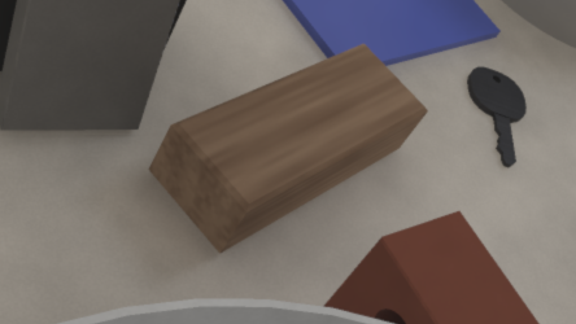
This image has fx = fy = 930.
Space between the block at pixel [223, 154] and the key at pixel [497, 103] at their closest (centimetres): 5 centimeters
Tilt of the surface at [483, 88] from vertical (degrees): 90°
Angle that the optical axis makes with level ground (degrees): 44°
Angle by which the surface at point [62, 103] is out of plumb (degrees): 10°
